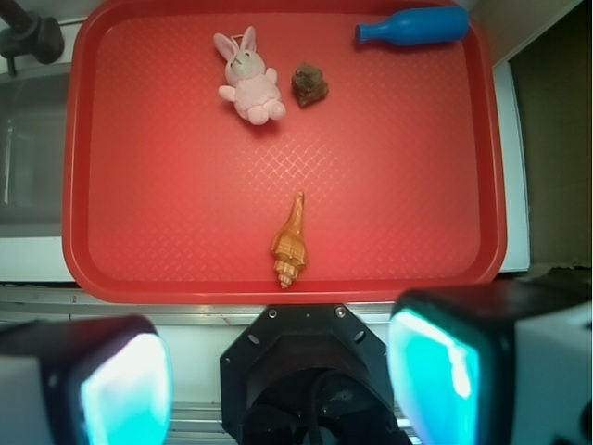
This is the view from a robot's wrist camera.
Does the point at <164, 28> lie beyond 0.4 m of the camera? Yes or no? Answer: No.
How far is the point at <584, 235> from me, looking through this camera? Answer: 0.243 m.
Can the camera see the tan seashell right now? Yes or no? Answer: Yes.
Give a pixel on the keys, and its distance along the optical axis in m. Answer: Keys not visible.
Tell me the distance between the camera and the blue bottle. Answer: 0.276 m.
